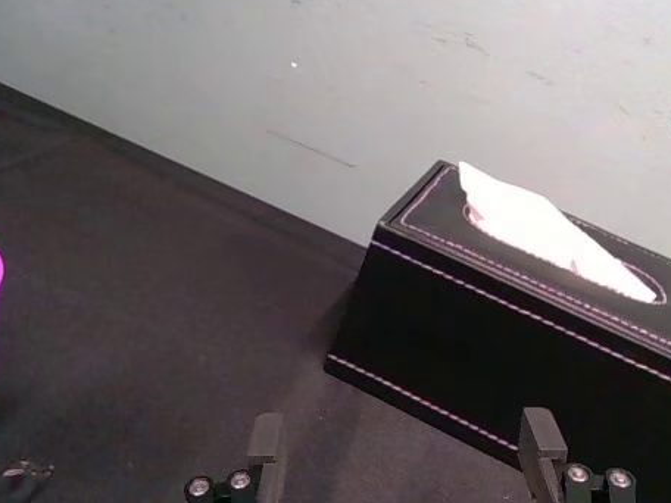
Question: Quick one: depth of the surface at (94, 324)? Reply in plain English.
Answer: From the lens, the surface at (94, 324) is about 297 millimeters away.

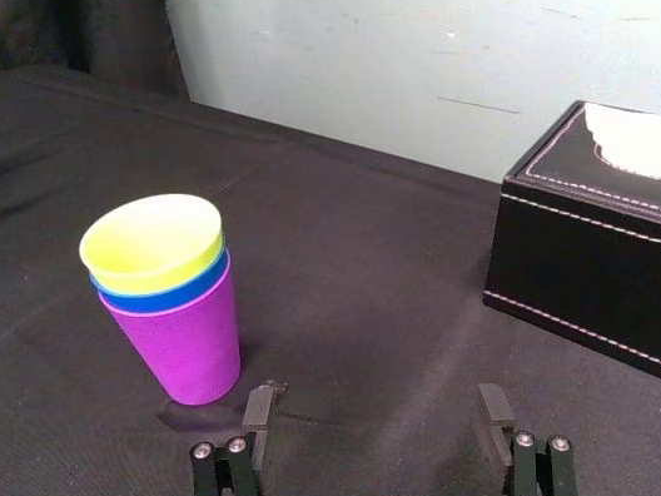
Question: Quick one: depth of the surface at (347, 367)? Reply in plain English.
Answer: From the lens, the surface at (347, 367) is about 288 millimeters away.

